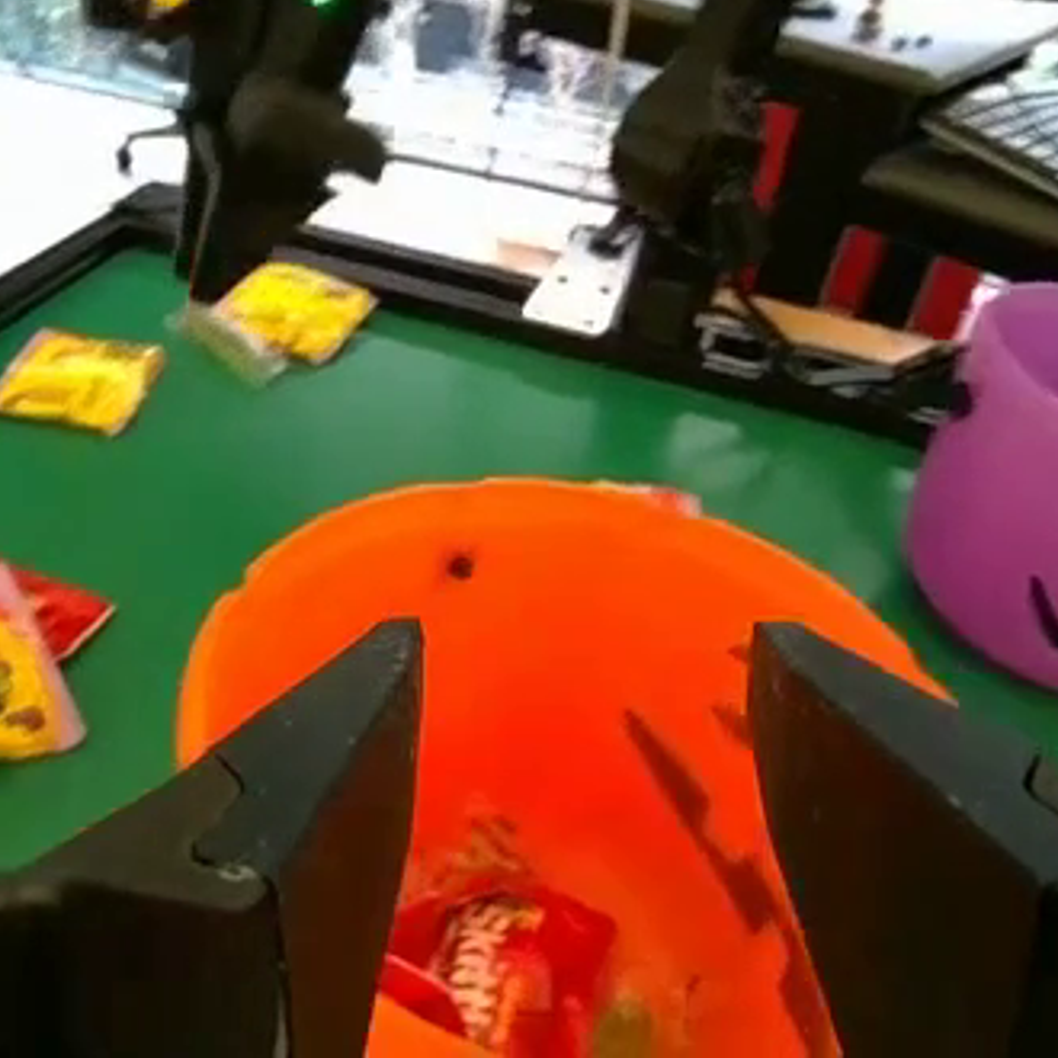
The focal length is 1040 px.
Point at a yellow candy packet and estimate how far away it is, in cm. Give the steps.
Location: (78, 379)
Edge pixels: (8, 367), (146, 392)
Span in pixels = √((146 - 8)² + (392 - 367)²) = 140 px
True span ≈ 7.7 cm
Distance = focal length · true span / span in pixels = 1040 · 7.7 / 140 = 57.2 cm
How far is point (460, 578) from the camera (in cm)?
29.6
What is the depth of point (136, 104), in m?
3.475
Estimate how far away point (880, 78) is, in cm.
87.2
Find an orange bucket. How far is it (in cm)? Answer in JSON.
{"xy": [585, 594], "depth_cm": 30.3}
